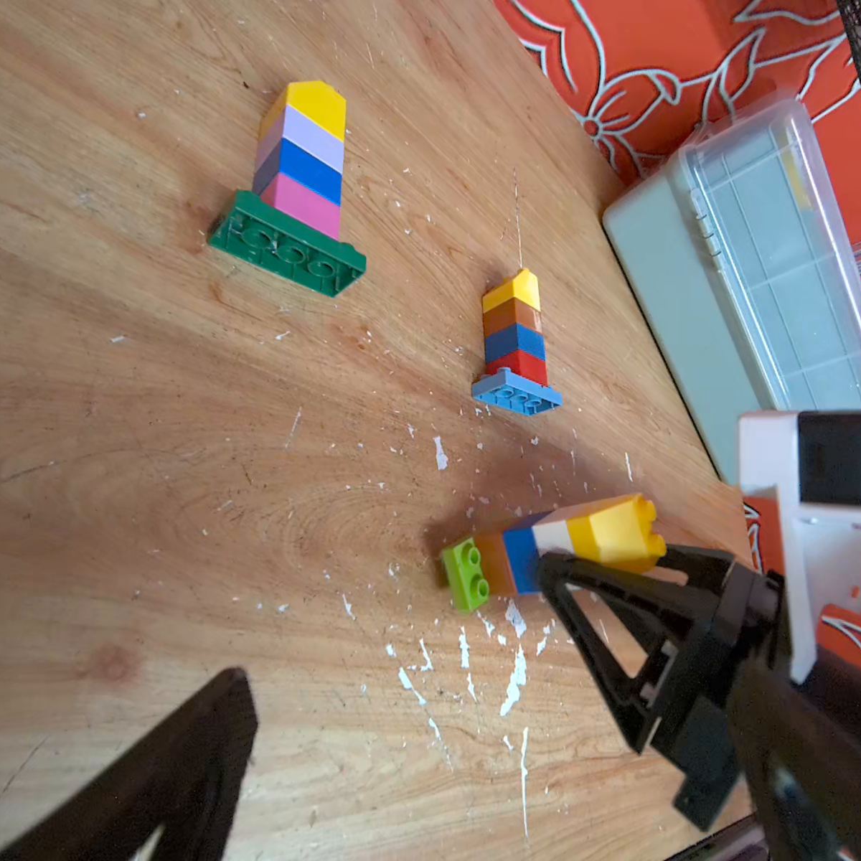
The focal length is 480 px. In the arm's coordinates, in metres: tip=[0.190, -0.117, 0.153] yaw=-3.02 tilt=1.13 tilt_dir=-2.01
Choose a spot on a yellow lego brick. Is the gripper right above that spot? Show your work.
Yellow lego brick: pixel (521, 288)
Spot straight below the gripper: (210, 664)
Gap right in the image ≈ 0.152 m
Gap up in the image ≈ 0.228 m
Image right, in the arm's axes = (cos(yaw), sin(yaw)) = (cos(-3.02), sin(-3.02)) = (-0.993, -0.121)
Image up, in the arm's axes = (-sin(yaw), cos(yaw)) = (0.121, -0.993)
Move = gap right × image right + gap up × image up = 0.152 × (-0.993, -0.121) + 0.228 × (0.121, -0.993) = (-0.123, -0.245) m
Target = tip + move = (0.190, -0.117) + (-0.123, -0.245) = (0.067, -0.362) m
Length of the move = √((-0.123)² + (-0.245)²) = 0.274 m
Lined up (within 0.02 m)? 0.274 ≥ 0.02, so no
